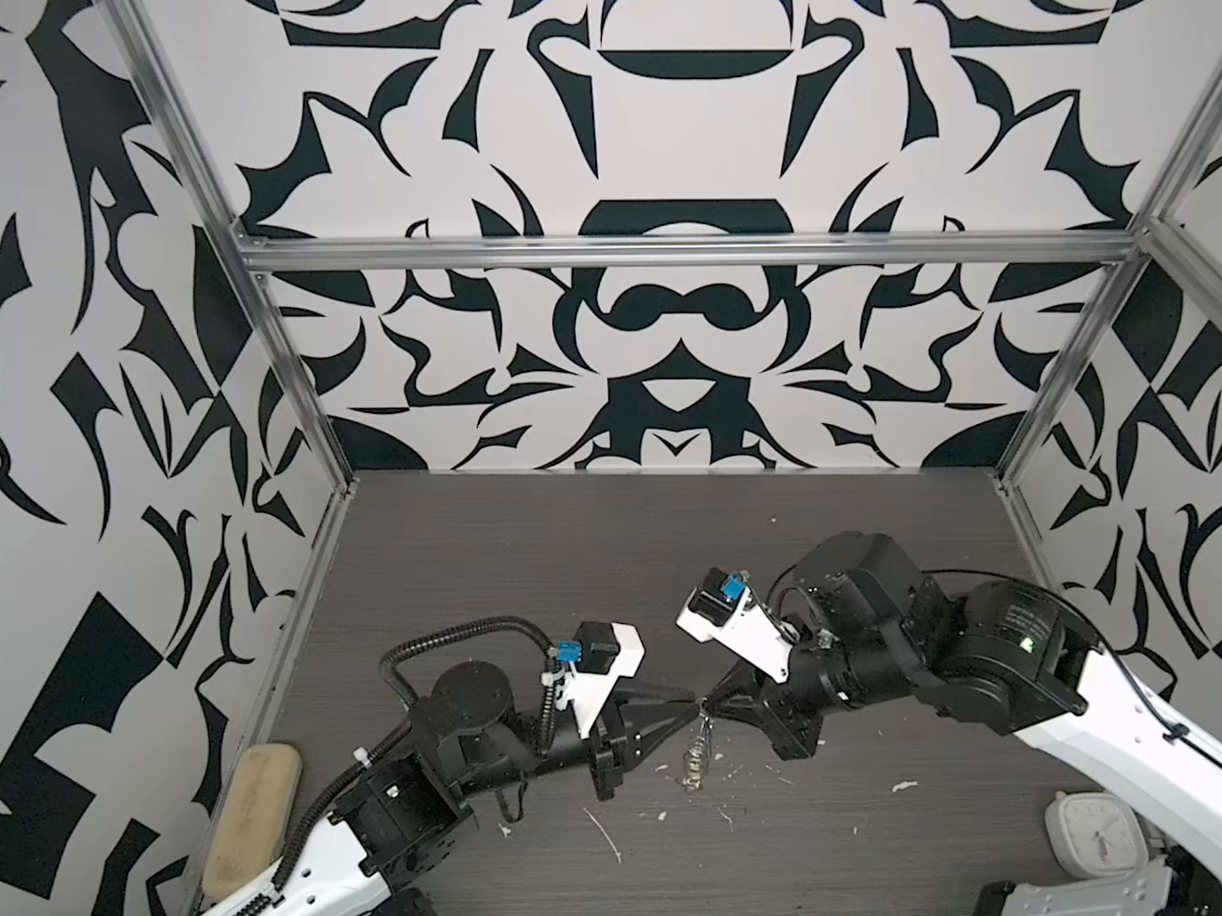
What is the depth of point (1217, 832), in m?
0.402
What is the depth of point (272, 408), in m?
1.078
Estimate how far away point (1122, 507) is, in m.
0.987
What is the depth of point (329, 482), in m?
1.256
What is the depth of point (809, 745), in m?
0.522
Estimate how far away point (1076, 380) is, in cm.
109.7
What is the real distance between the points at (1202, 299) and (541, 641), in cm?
85.4
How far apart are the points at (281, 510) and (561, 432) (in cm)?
46.1
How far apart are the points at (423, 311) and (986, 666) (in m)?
0.913
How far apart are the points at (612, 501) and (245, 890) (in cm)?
85.2
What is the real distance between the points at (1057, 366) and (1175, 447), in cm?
25.4
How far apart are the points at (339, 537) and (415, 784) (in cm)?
77.0
